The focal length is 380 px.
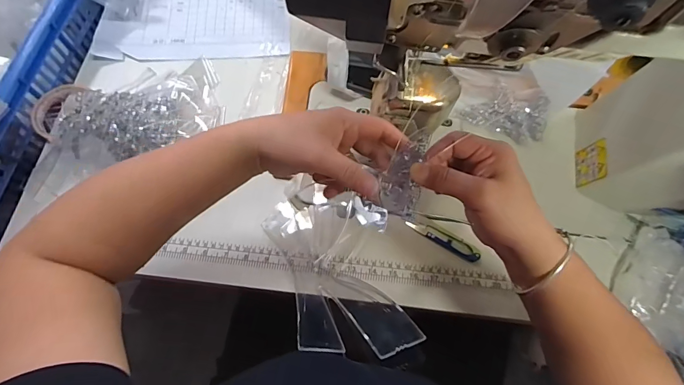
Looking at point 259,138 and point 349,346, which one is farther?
point 349,346

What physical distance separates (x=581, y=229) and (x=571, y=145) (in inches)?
4.39

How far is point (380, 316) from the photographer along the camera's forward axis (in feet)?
1.467

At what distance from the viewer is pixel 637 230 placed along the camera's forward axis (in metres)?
0.475

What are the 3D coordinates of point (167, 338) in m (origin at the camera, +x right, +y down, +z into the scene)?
(-0.527, 0.442, 1.139)

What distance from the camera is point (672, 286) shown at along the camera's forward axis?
406 mm

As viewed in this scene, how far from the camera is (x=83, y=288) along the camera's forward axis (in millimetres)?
274

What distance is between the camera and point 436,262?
469mm

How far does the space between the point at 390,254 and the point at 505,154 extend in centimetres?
21.9

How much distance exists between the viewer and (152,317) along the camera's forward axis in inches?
44.32

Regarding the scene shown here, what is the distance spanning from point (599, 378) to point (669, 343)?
0.619ft

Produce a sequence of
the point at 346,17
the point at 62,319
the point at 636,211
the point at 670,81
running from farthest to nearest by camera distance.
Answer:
the point at 636,211, the point at 670,81, the point at 62,319, the point at 346,17

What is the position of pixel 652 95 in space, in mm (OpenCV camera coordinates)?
(323, -101, 392)

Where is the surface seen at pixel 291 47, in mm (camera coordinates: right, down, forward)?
(-79, -224, 582)

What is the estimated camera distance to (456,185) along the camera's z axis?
28.6cm

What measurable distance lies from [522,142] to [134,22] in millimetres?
606

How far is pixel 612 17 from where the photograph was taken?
5.69 inches

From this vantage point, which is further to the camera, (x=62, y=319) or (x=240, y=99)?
(x=240, y=99)

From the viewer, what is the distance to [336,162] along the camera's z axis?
0.295 meters

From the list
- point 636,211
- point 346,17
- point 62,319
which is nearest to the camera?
point 346,17

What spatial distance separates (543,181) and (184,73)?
1.737ft

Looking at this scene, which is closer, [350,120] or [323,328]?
[350,120]

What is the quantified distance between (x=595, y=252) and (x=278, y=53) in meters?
0.518
